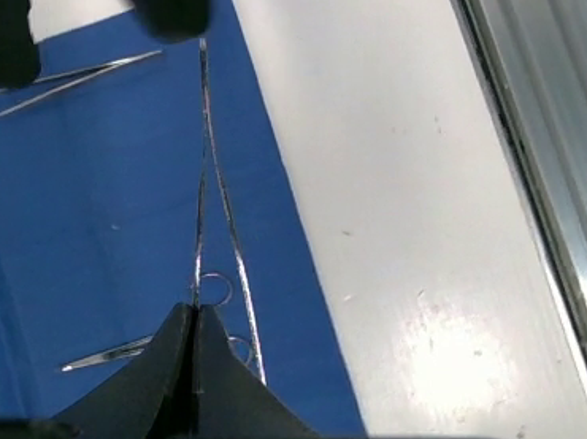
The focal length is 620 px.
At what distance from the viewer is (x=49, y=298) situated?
0.391 meters

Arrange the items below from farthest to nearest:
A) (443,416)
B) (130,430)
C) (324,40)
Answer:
(324,40) > (443,416) > (130,430)

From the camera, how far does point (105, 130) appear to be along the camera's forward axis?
15.96 inches

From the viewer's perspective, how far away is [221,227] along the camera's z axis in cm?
39.9

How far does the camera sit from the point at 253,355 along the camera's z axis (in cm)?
38.9

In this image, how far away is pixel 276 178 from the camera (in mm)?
403

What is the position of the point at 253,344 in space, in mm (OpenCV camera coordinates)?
(-26, 79, 390)

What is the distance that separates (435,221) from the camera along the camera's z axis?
1.326 ft

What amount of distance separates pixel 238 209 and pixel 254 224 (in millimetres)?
14

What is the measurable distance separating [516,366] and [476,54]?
0.199 metres

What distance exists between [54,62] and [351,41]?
7.85 inches

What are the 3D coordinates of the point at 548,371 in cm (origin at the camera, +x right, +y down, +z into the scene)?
(15.4, 9.3, 39.4)

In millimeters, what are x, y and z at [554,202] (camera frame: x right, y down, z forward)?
(160, -10, 405)

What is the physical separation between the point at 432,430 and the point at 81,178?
0.275m

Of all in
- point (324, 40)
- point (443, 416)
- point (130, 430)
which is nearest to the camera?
point (130, 430)

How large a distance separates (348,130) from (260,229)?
85mm

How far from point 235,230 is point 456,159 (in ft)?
0.483

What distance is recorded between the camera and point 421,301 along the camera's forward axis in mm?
397

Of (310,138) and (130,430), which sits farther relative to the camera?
(310,138)

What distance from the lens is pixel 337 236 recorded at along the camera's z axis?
15.80 inches

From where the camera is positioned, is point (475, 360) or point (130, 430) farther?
point (475, 360)

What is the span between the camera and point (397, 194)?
1.331 feet

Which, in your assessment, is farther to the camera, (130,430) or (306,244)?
(306,244)
